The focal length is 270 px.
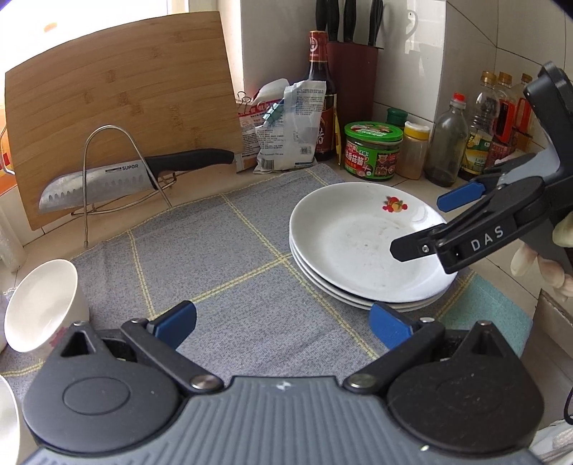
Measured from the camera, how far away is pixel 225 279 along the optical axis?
27.0cm

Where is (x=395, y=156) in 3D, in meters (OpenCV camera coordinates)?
(0.189, -0.140, 0.409)

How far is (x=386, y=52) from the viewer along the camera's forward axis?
0.408 m

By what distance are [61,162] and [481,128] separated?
71.3 cm

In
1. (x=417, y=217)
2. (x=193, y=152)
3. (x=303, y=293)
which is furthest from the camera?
(x=193, y=152)

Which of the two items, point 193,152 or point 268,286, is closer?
point 268,286

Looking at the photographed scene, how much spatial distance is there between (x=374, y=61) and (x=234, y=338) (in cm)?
51.2

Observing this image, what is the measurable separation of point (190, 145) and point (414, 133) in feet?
1.200

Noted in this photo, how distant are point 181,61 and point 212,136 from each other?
0.130 metres

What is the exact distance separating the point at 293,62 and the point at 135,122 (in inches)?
13.17

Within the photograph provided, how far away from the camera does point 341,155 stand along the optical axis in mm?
458

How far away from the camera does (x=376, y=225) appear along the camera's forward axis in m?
0.305

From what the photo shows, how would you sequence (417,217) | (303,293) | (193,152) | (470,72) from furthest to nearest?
(470,72), (193,152), (417,217), (303,293)

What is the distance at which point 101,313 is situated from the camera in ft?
0.745

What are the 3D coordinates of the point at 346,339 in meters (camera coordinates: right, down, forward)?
(0.055, 0.087, 0.216)

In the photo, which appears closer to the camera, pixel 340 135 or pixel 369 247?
pixel 369 247

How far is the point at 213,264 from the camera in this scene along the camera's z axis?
0.943 ft

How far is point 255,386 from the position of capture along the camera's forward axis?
0.192 feet

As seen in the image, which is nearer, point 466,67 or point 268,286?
point 268,286

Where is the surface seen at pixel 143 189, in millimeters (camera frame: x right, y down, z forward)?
(-194, -70, 330)

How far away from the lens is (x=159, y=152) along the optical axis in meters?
0.331

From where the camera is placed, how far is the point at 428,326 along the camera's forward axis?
85 millimetres

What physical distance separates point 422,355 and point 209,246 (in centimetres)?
27.2
